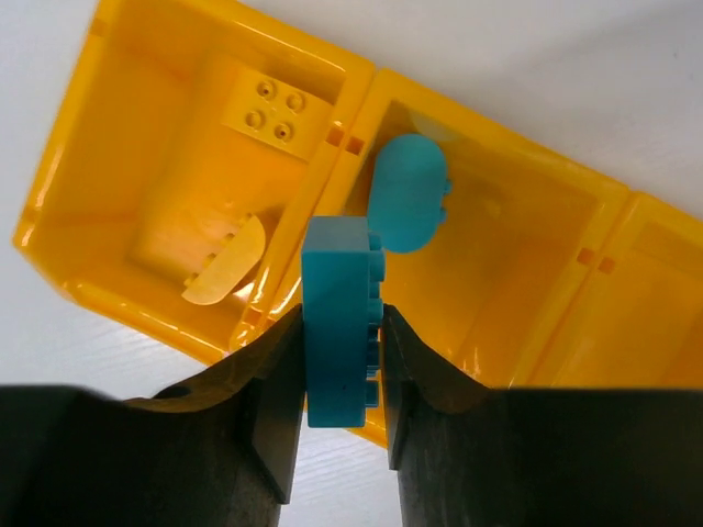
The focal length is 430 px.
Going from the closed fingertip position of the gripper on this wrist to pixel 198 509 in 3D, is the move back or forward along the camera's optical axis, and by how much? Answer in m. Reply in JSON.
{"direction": "back", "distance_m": 0.090}

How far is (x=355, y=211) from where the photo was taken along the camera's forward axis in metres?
0.237

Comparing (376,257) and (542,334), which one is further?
(542,334)

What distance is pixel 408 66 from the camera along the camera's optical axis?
0.252m

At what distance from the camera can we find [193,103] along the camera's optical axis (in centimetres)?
25.4

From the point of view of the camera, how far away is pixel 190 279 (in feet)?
0.846

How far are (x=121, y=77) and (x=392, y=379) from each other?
0.635ft

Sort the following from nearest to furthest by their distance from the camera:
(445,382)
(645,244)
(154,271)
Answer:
1. (445,382)
2. (645,244)
3. (154,271)

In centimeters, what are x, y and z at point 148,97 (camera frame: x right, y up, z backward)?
(-11.1, 8.5, -22.2)

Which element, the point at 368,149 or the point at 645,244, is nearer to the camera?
the point at 368,149

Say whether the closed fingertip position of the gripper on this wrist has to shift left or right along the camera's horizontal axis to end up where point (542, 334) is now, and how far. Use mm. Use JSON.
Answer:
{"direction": "right", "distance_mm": 86}

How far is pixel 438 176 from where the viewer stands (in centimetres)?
22.3

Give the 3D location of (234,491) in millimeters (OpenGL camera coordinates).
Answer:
(-20, -37, -68)

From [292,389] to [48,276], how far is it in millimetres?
175

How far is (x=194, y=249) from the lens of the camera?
0.881 feet

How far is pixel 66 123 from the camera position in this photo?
0.613 ft

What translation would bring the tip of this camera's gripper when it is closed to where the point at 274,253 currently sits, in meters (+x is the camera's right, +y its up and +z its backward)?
(-0.033, 0.022, -0.042)

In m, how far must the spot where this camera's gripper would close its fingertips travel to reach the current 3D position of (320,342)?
0.020

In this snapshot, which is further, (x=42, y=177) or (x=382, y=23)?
(x=382, y=23)

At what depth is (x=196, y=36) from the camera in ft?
0.698

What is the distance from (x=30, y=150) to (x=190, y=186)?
106 millimetres

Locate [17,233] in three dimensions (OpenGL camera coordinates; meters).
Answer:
(-0.157, 0.012, -0.195)

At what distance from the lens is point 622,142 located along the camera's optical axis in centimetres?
25.3

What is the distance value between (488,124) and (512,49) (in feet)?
0.330

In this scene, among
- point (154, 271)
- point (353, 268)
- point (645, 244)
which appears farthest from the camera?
point (154, 271)

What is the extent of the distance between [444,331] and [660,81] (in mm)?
195

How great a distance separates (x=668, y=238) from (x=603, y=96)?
0.104 m
